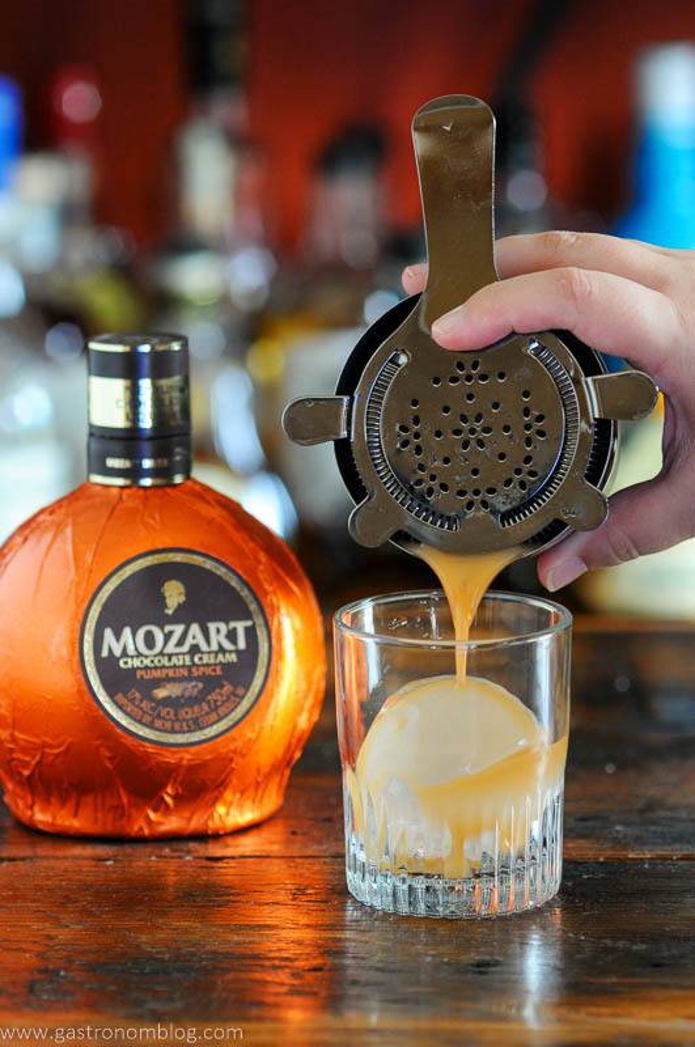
**How far into the scene is the metal strainer with holes at (467, 406), counting from the camera in mm? Number only.**
848

**depth of the strainer handle
Report lengths in mm. Number only.**
854

**Work out how far the black bottle cap at (139, 410) is from the camera's viewpoint. Report lengths in mm. Number only.**
920

**which is deeper pixel (368, 751) or pixel (656, 725)**
pixel (656, 725)

**Quick one: depth of pixel (62, 593) in mm? Number only.**
924

**Distance, the strainer handle at (454, 199) to the black bottle cap at (139, 410) in mm? Number only.**
142

